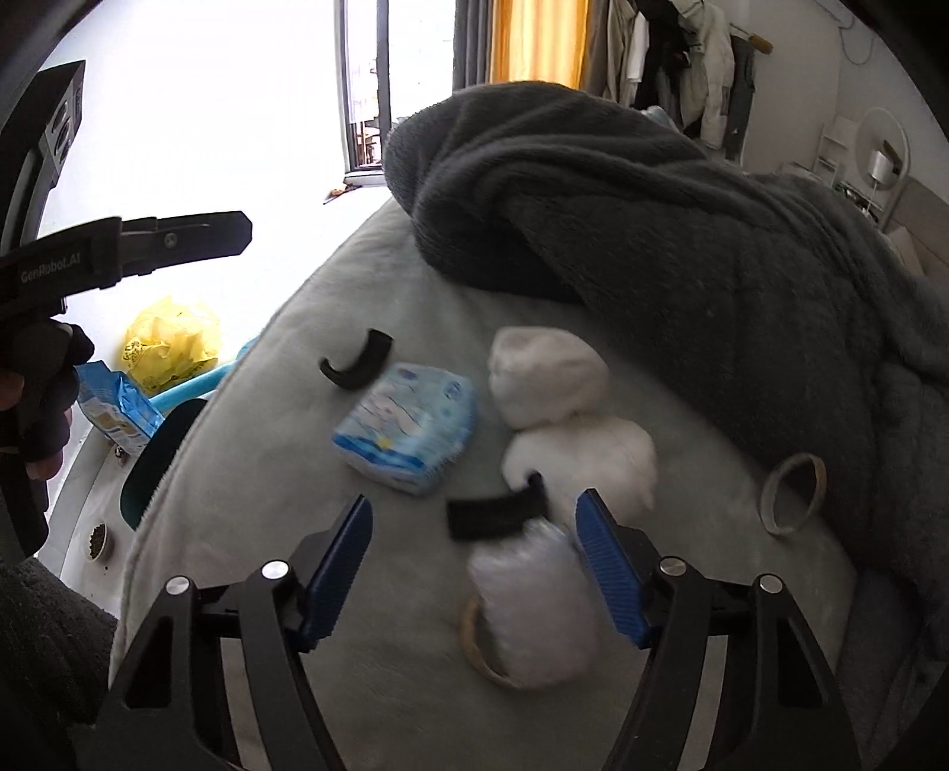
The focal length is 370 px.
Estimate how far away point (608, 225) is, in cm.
20.8
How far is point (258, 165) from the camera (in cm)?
112.0
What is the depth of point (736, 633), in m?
0.054
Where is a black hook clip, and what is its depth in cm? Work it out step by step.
Location: (370, 366)
Opposite edges: (330, 381), (394, 341)
Size in pixels = √((394 - 330)² + (381 - 341)²) = 75 px
Actual size ≈ 4.9 cm
Distance from the camera = focal length × actual size / size in pixels = 370 × 4.9 / 75 = 24.2 cm
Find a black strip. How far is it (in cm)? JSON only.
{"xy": [493, 517], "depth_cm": 15.7}
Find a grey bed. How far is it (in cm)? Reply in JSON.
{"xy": [248, 535], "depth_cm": 15.1}
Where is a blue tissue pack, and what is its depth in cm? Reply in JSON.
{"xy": [409, 435], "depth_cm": 18.9}
